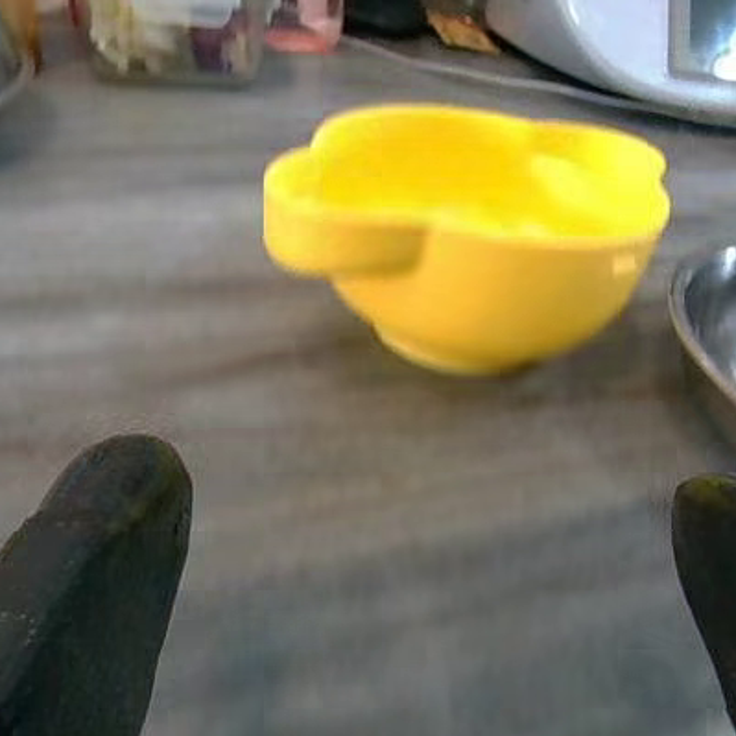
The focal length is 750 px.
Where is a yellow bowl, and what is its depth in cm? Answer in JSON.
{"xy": [421, 225], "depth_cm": 18.2}
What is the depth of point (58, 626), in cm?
6.3
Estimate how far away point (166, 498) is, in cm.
9.0
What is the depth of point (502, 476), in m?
0.186
